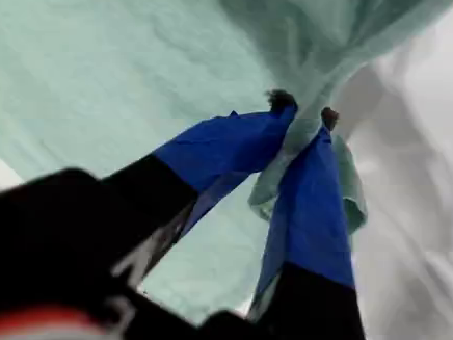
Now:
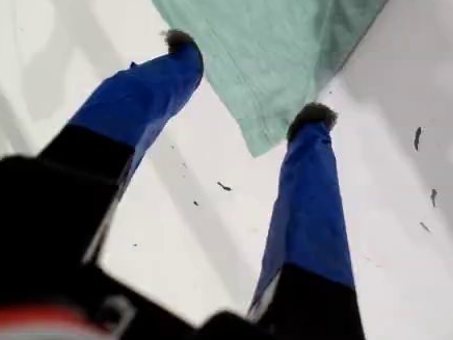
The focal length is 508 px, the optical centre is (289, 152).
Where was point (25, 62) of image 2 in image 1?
out of view
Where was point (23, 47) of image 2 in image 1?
out of view
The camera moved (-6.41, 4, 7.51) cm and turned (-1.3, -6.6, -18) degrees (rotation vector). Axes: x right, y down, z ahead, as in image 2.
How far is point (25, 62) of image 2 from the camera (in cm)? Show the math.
Match in image 1: out of view, so can't triangulate
Depth ~ 39.5 cm
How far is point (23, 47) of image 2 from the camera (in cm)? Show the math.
Match in image 1: out of view, so can't triangulate
Depth ~ 39.1 cm
